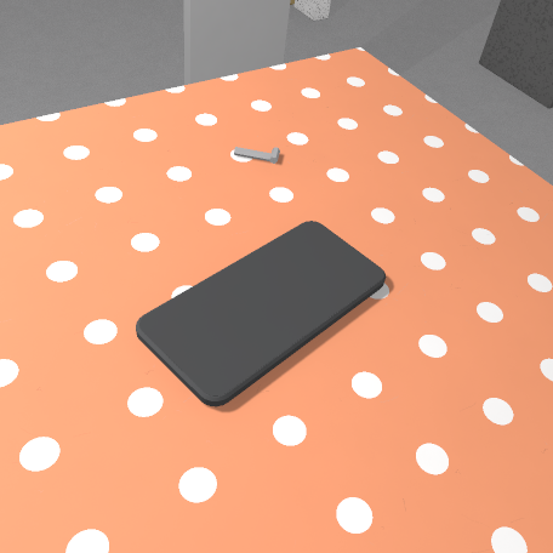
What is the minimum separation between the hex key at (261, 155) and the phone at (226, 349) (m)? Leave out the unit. 0.075
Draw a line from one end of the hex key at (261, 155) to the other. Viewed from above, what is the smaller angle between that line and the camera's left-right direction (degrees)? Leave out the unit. 8
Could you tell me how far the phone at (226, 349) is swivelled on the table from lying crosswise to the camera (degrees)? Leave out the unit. 44
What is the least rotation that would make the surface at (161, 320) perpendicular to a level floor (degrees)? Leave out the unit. 90
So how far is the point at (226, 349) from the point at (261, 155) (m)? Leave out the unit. 0.191
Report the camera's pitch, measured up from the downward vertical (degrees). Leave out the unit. 44
